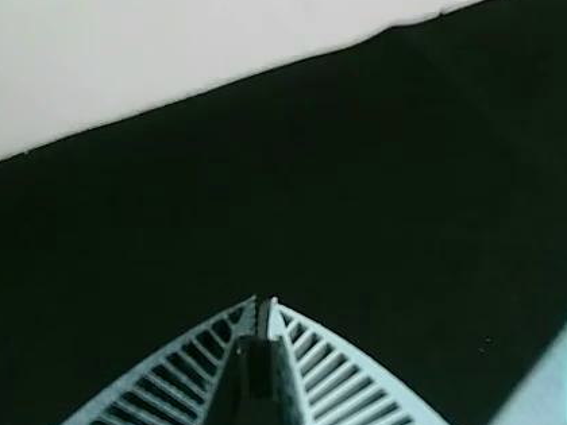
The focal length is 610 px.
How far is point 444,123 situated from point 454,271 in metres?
0.116

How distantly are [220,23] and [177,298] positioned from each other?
0.669ft

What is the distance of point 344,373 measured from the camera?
11.0 cm

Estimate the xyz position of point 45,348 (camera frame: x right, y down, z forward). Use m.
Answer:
(-0.124, 0.071, 0.324)

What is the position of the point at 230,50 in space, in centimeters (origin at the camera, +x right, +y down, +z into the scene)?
(-3.9, -11.8, 45.2)

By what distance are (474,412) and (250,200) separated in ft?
0.570

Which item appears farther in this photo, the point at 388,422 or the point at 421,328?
the point at 421,328

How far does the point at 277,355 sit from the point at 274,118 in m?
0.308

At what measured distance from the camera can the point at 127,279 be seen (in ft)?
1.138

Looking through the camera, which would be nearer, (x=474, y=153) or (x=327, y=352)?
(x=327, y=352)

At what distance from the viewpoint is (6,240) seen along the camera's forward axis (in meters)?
0.366

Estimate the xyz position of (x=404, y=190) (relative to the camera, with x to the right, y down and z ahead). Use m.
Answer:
(0.073, -0.013, 0.371)

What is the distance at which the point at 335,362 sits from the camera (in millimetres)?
114

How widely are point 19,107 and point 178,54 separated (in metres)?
0.113

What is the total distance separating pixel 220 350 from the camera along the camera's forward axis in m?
0.124

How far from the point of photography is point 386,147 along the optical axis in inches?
15.54

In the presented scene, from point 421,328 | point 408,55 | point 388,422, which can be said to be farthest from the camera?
point 408,55

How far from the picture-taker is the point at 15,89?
411mm

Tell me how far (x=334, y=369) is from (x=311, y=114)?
0.320 m

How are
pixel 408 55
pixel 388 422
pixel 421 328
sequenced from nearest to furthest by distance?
1. pixel 388 422
2. pixel 421 328
3. pixel 408 55

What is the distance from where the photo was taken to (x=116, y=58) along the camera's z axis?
0.424m

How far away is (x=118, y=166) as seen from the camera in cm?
39.8

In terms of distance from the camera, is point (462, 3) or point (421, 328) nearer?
point (421, 328)
